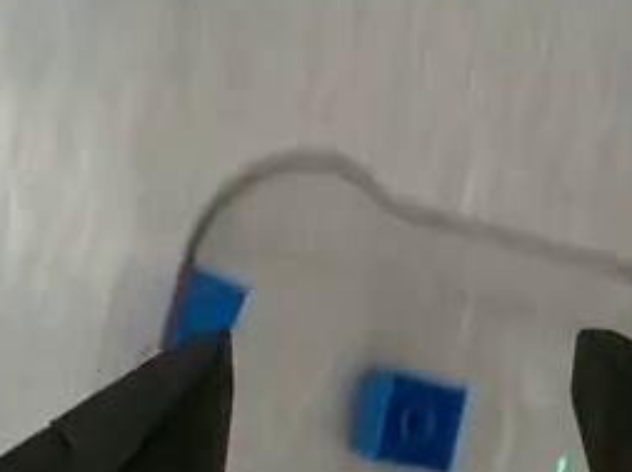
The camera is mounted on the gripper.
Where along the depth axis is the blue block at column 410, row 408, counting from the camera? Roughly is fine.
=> 28 cm
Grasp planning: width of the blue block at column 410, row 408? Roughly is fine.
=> 4 cm
